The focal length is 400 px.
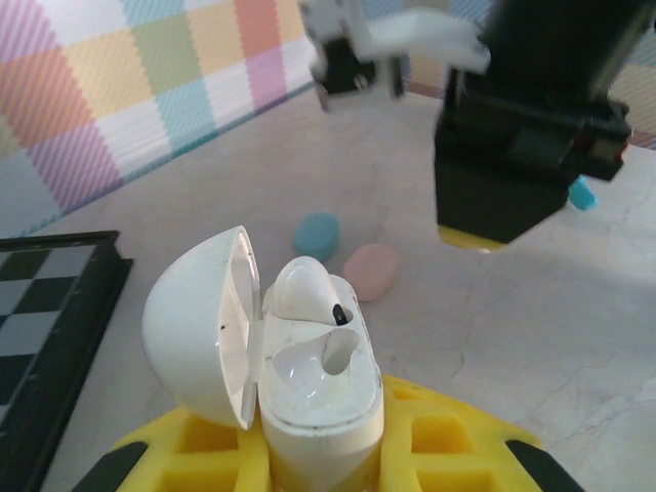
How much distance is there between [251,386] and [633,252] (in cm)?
46.0

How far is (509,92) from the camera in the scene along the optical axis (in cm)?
14.6

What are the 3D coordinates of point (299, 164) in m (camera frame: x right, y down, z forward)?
(-0.031, -0.113, 0.551)

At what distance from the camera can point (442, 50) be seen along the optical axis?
156mm

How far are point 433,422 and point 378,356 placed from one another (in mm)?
265

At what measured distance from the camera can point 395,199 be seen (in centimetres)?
48.0

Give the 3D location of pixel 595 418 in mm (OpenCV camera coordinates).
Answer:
(191, 120, 278)

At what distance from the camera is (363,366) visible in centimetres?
6.7

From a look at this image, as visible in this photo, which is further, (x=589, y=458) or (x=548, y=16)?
(x=589, y=458)

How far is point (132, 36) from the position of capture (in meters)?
0.51

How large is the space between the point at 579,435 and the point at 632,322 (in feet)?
0.41

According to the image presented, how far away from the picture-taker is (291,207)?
1.569ft

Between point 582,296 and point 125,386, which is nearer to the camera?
point 125,386

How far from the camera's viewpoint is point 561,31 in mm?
139

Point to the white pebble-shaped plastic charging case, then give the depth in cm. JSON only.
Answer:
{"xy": [318, 401], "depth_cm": 6.0}

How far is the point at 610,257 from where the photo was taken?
391mm

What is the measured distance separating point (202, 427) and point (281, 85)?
756mm

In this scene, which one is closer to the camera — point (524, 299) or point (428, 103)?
point (524, 299)
